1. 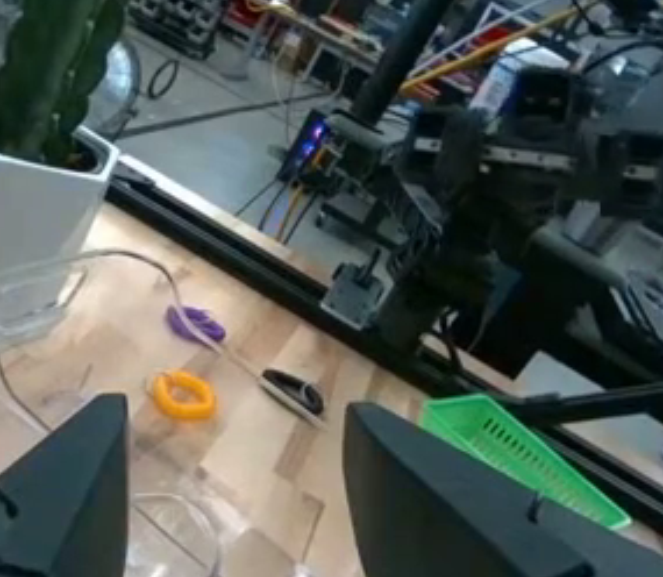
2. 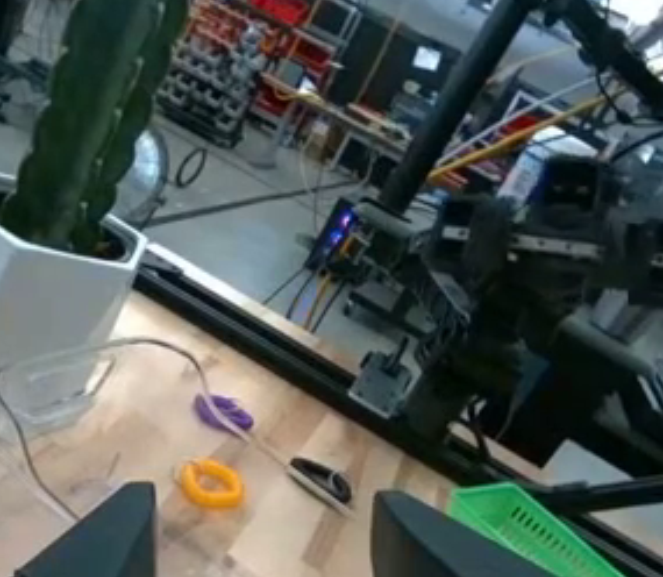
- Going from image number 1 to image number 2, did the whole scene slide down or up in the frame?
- down
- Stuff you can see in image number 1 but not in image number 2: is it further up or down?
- down
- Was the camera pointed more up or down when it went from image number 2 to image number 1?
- down
